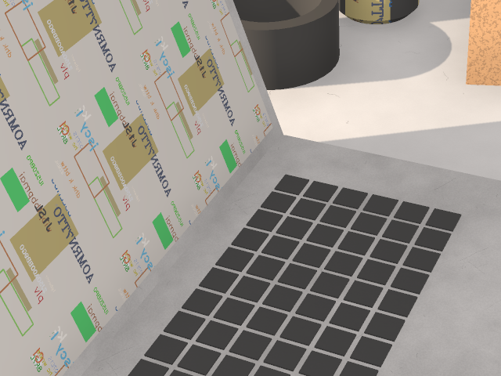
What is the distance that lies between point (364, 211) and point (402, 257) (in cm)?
4.7

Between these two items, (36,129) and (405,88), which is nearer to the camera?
(36,129)

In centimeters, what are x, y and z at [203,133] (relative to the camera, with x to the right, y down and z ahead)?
(-2.7, -3.2, 60.8)

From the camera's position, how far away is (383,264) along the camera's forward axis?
0.566 m

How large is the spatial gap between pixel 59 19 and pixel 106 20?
3.5 centimetres

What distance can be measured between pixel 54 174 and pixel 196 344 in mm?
111

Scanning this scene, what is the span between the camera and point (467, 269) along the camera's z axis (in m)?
0.559

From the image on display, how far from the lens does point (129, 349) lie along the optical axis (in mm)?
527

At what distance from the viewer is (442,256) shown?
1.869 ft

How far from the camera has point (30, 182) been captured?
0.491 metres

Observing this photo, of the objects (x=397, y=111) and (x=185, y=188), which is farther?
(x=397, y=111)

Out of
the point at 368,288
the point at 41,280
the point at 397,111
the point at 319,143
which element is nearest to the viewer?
the point at 41,280

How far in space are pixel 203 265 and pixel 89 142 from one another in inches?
3.91

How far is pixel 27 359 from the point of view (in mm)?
484

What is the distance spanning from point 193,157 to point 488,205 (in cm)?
17.3

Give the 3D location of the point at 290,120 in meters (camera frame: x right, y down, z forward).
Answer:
(0.027, -0.046, 0.716)

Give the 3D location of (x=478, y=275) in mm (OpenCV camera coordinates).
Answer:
(121, 46, 555)

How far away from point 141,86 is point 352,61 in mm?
256

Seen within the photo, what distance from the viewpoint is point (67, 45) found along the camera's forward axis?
517 millimetres

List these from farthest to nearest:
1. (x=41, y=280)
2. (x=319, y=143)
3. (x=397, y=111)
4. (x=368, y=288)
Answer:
1. (x=397, y=111)
2. (x=319, y=143)
3. (x=368, y=288)
4. (x=41, y=280)

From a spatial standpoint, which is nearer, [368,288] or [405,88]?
[368,288]

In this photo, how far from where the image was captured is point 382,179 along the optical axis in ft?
2.071

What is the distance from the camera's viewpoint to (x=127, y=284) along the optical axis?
1.790 feet
